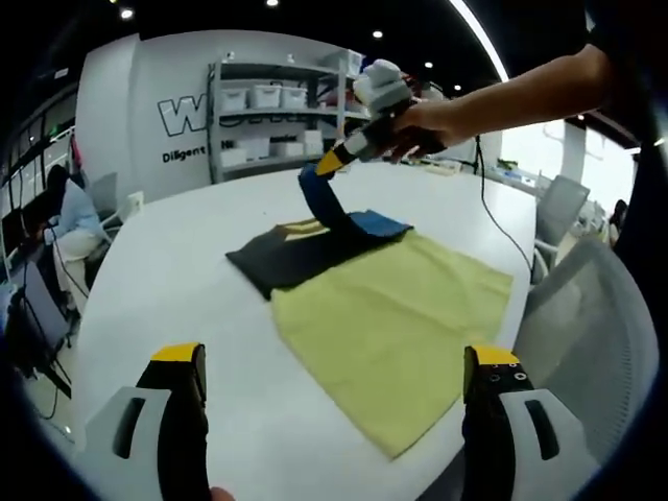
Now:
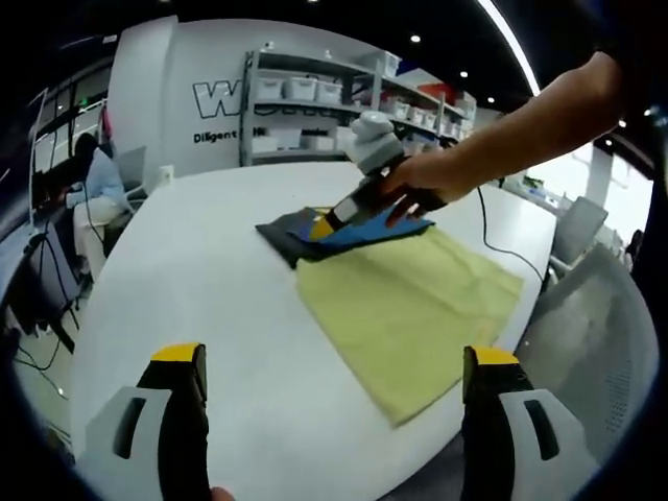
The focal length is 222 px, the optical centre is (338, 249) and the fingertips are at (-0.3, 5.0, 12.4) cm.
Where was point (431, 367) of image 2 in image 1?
[423, 393]
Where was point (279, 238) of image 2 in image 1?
[251, 266]
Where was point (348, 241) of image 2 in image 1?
[323, 259]
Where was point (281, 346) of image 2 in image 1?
[266, 390]
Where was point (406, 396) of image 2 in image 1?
[400, 427]
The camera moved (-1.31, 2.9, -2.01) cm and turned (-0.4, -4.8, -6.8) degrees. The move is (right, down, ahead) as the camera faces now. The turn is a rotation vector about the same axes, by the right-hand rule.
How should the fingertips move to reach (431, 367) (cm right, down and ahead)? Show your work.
In image 1: (423, 393)
Lens distortion: too large to triangulate
Depth: about 18.1 cm
Right of the camera: about 9.1 cm
Down from the camera: about 11.5 cm
Offset = (right, down, depth) - fingertips = (9.1, 11.5, 18.1) - (-0.3, 5.0, 12.4) = (9.4, 6.5, 5.7) cm
Between the fingers? no
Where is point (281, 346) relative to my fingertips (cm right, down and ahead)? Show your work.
In image 1: (266, 390)
Lens distortion: too large to triangulate
Depth: about 19.5 cm
Right of the camera: about -5.5 cm
Down from the camera: about 9.3 cm
Offset = (right, down, depth) - fingertips = (-5.5, 9.3, 19.5) - (-0.3, 5.0, 12.4) = (-5.2, 4.3, 7.1) cm
Between the fingers? no
